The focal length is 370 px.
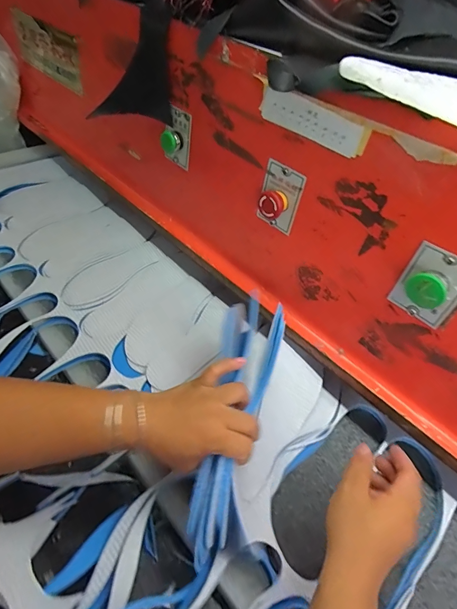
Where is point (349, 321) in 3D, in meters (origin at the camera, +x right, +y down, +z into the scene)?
(0.165, 0.022, 0.510)

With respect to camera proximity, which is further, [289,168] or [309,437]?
[309,437]

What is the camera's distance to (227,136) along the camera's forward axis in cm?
49.4

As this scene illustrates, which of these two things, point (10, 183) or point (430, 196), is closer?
point (430, 196)

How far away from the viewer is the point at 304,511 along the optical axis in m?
0.490

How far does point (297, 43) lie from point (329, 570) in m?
0.574

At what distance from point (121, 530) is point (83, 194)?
2.219 ft

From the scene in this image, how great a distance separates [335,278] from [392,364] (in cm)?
13.4

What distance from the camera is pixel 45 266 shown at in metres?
0.659

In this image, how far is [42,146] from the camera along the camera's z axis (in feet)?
3.061

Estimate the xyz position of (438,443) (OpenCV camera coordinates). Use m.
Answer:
(0.260, 0.170, 0.479)

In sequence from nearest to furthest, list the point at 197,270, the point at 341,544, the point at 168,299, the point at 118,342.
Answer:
the point at 341,544, the point at 118,342, the point at 168,299, the point at 197,270

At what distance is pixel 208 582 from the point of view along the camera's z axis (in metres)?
0.401

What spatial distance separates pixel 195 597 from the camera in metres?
0.399

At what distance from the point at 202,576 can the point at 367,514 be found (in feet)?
0.624

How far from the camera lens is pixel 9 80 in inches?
29.92

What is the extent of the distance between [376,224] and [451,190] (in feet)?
0.271

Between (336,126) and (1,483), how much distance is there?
1.846 feet

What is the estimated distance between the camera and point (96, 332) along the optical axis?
587mm

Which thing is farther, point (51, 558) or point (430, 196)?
point (51, 558)

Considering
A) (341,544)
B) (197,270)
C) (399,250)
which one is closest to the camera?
(341,544)

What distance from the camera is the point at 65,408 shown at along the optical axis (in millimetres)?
356

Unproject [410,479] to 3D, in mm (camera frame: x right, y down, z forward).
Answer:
(178, 170, 381)
